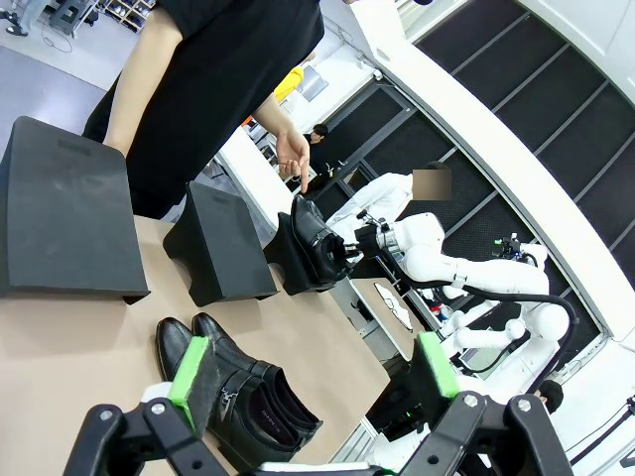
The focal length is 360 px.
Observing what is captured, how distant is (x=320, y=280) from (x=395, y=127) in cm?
400.6

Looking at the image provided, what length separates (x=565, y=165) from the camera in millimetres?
3309

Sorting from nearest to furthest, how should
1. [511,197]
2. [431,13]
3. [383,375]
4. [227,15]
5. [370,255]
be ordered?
[227,15] < [370,255] < [383,375] < [511,197] < [431,13]

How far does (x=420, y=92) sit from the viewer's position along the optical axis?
4223 mm

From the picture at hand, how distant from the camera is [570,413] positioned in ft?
8.63

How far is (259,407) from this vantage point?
44.7cm

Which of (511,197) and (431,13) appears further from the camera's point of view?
(431,13)

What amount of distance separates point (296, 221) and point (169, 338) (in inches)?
24.99

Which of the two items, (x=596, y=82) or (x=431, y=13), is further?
(x=431, y=13)

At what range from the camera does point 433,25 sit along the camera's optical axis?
162.45 inches

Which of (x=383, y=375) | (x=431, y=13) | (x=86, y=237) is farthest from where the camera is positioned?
(x=431, y=13)

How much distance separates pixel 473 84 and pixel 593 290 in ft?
9.25

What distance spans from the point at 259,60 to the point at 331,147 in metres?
4.35

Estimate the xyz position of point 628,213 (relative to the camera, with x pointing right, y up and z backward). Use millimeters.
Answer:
(3437, 328, -2888)

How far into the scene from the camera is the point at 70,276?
353 millimetres

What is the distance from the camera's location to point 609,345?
291.7 centimetres

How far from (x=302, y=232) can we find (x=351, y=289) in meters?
1.12

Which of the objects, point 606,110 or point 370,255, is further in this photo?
point 606,110

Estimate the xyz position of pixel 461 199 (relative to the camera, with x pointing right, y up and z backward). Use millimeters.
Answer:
(1761, 531, -4124)

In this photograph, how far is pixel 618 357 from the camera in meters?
2.69

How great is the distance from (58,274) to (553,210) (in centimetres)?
421.7

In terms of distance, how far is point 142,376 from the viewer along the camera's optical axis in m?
0.42

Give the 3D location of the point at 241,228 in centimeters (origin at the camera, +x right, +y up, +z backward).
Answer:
(-16.8, 3.3, -78.8)
